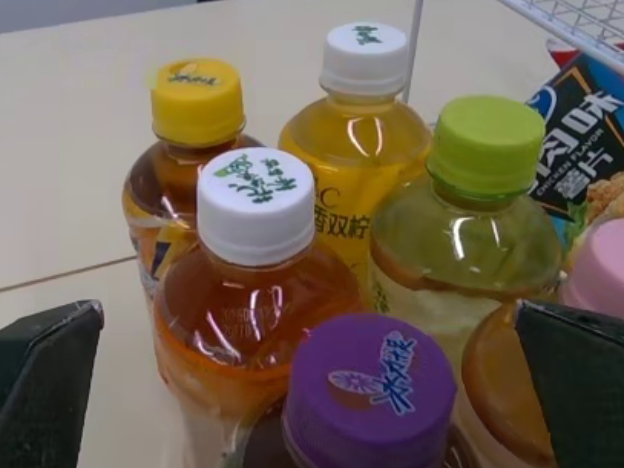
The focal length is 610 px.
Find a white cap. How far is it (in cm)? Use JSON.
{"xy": [253, 191], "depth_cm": 14.4}
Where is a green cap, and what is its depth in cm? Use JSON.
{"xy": [486, 137], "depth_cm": 16.0}
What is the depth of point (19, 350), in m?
0.074
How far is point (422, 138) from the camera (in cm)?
22.2
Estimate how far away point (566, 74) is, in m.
0.303
